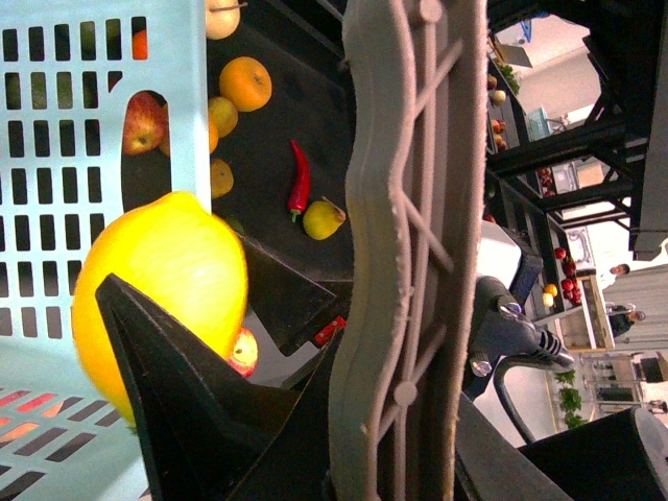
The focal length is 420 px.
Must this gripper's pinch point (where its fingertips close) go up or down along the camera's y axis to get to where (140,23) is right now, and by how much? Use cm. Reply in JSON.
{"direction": "up", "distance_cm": 14.6}

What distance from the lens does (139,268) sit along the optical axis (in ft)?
0.401

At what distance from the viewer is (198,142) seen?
0.759 ft

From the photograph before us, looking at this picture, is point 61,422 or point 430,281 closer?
point 430,281

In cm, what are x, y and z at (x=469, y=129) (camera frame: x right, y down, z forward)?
(2.0, -1.9, 6.2)

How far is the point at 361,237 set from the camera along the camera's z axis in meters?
0.063

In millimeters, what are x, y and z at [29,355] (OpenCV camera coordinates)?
(-187, 62, 254)

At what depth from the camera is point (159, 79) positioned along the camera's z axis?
8.76 inches

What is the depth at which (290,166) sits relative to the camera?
0.769 meters

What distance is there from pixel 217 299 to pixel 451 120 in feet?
0.313

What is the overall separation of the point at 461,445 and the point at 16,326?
30.7 centimetres

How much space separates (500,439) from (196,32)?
237 mm

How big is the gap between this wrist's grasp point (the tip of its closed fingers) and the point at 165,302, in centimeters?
6.2

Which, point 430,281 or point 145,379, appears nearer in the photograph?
point 430,281

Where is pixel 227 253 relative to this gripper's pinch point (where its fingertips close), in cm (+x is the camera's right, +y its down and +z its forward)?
(-4.5, -2.2, 3.9)

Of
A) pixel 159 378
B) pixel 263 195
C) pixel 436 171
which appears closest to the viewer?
pixel 436 171

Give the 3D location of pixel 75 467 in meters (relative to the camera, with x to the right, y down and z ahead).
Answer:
(-0.114, 0.094, 0.182)

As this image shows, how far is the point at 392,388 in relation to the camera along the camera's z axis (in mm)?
60

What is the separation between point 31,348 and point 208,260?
0.671 feet

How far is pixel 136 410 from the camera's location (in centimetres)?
9.2

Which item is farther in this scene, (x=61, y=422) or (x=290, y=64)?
(x=290, y=64)

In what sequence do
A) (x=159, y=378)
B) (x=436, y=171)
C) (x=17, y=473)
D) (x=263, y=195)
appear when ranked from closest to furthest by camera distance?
(x=436, y=171) → (x=159, y=378) → (x=17, y=473) → (x=263, y=195)

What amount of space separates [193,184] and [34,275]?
0.379ft

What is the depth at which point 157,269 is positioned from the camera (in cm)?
12.4

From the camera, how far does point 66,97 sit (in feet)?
0.774

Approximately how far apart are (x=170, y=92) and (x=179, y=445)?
0.196 metres

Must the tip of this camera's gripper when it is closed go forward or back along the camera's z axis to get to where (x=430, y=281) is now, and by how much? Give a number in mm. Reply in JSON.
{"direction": "back", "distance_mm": 37}
